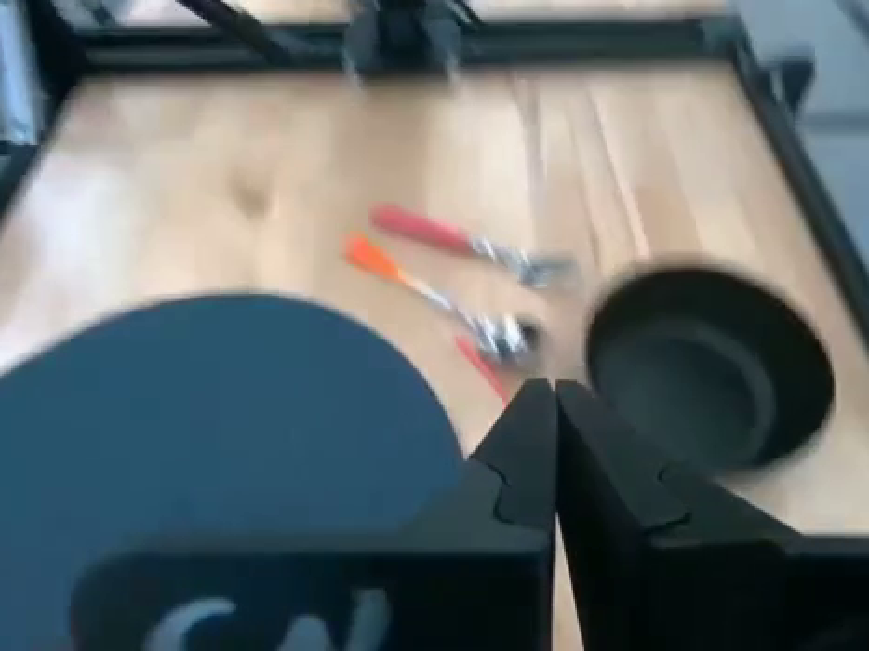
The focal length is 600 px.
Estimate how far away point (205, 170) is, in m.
0.592
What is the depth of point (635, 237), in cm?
55.8
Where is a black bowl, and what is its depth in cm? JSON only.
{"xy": [708, 363], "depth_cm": 46.7}
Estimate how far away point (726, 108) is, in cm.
68.4
